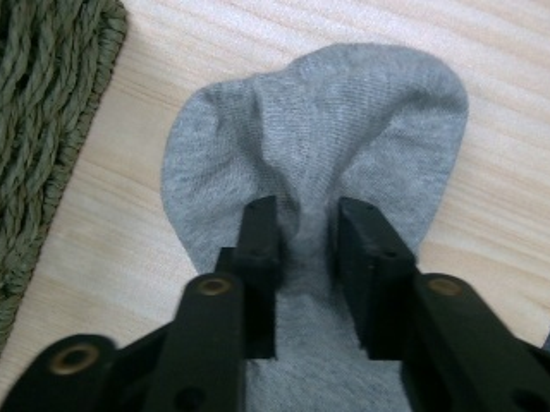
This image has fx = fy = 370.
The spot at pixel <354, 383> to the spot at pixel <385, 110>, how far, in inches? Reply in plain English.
It's about 3 in.
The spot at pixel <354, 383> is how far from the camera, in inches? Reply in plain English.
Its depth is about 5 in.
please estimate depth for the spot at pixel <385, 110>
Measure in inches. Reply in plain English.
Its depth is about 4 in.
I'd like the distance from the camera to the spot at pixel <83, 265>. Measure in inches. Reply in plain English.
I'd say 6 in.
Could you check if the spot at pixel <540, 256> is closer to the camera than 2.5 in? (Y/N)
N.
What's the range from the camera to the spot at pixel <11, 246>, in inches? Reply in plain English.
Somewhere near 5 in.
